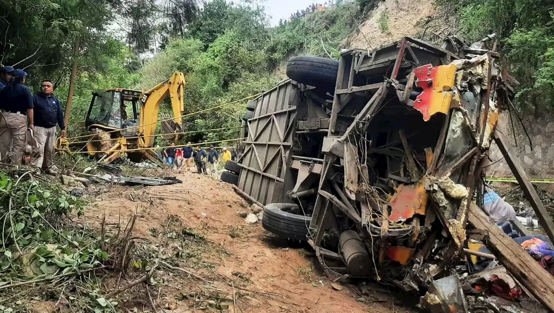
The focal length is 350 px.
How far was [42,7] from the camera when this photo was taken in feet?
19.4

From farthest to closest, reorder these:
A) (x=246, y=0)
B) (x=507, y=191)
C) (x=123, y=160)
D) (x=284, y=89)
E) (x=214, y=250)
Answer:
(x=246, y=0) > (x=123, y=160) > (x=507, y=191) > (x=284, y=89) > (x=214, y=250)

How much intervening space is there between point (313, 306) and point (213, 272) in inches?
46.5

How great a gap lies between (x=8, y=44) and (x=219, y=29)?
22.9m

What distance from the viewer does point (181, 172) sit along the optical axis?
11766 millimetres

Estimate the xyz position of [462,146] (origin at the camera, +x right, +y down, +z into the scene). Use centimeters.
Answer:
(194, -11, 369)

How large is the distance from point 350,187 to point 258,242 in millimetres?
2318

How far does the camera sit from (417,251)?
3.90 metres

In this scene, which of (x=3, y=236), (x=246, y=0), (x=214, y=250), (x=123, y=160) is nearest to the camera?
(x=3, y=236)

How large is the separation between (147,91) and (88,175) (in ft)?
16.7

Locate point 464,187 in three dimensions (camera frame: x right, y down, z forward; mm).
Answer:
(1920, 319, 3600)

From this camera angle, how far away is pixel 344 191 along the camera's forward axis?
4879 mm

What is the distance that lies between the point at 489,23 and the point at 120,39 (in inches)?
380

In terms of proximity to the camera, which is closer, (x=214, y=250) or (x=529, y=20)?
(x=214, y=250)

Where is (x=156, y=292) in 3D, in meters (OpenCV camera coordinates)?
(-1.04, 1.18, 3.04)

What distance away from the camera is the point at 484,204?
18.4 ft

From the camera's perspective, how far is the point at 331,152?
14.8 feet

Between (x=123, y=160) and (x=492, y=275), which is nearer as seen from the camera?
(x=492, y=275)

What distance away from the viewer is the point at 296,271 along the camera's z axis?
4773 millimetres

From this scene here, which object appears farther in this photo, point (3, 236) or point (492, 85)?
point (492, 85)

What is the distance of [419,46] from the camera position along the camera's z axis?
13.1ft

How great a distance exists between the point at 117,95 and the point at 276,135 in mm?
7761

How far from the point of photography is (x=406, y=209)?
3.82 m
